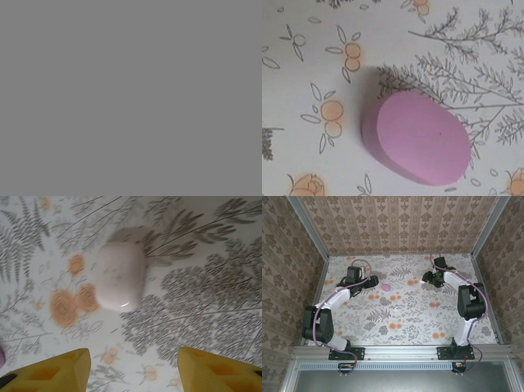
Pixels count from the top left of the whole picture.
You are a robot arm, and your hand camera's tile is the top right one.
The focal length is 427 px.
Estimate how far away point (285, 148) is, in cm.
21.5
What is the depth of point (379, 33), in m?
0.25
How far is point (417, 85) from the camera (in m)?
0.26
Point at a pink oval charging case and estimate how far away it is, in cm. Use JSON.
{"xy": [418, 136], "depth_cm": 21.8}
